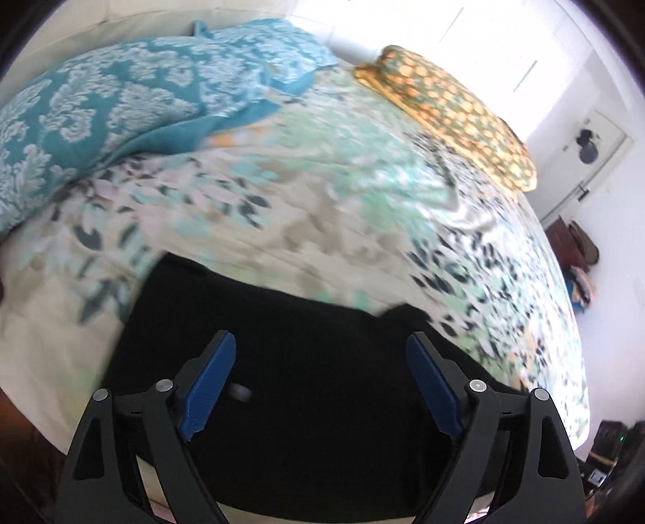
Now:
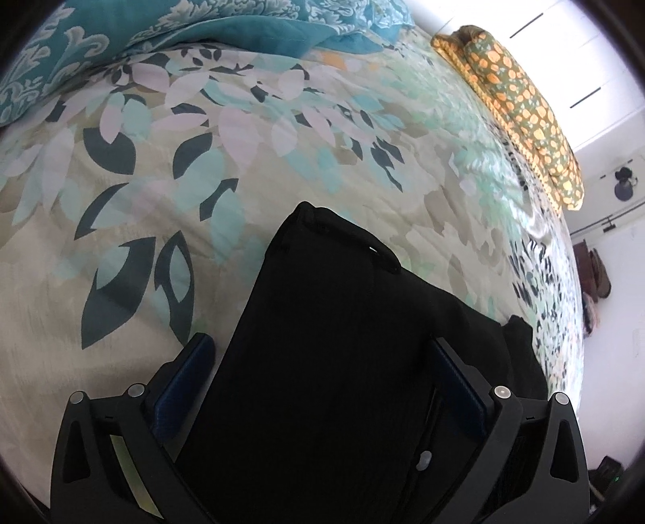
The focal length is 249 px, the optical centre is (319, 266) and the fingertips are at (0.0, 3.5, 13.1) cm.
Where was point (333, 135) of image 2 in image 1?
[208, 204]
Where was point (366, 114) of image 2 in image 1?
[241, 178]
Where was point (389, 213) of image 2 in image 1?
[241, 246]
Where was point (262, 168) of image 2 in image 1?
[162, 237]
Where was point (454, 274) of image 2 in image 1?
[306, 278]
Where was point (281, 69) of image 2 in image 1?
[179, 165]
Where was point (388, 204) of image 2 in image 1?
[242, 241]
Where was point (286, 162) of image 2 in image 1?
[175, 230]
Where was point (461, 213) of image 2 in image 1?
[330, 230]
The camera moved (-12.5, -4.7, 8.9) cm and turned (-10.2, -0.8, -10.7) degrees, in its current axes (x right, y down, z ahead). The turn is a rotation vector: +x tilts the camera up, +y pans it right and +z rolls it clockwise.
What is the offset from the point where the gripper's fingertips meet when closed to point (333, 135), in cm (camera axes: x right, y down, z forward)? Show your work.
In image 1: (208, 204)
Lens distortion: too large to triangulate
Depth by eye ≈ 17.7 cm
Right of the camera ≈ 1.1 cm
Down from the camera ≈ -10.4 cm
From the fingertips = (right, down, depth) - fingertips = (1.1, -10.4, 17.7) - (0.0, 3.5, 13.1) = (1.1, -13.9, 4.6) cm
Would the fingertips close on that exact spot? no
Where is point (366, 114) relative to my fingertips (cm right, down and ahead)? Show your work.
In image 1: (241, 178)
Lens distortion: too large to triangulate
Depth by eye ≈ 21.4 cm
Right of the camera ≈ 4.8 cm
Down from the camera ≈ -15.3 cm
From the fingertips = (right, down, depth) - fingertips = (4.8, -15.3, 21.4) - (0.0, 3.5, 13.1) = (4.8, -18.8, 8.3) cm
Would the fingertips close on that exact spot? no
